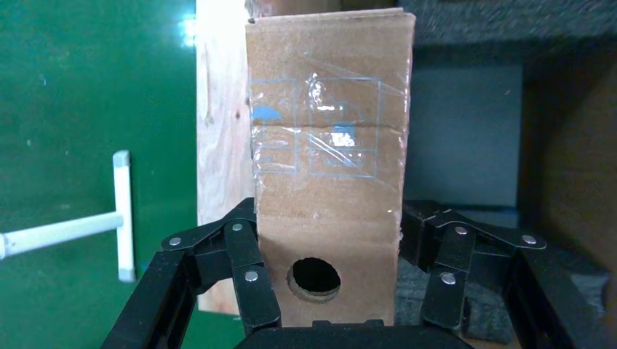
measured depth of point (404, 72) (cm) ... 10.8
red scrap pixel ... not found
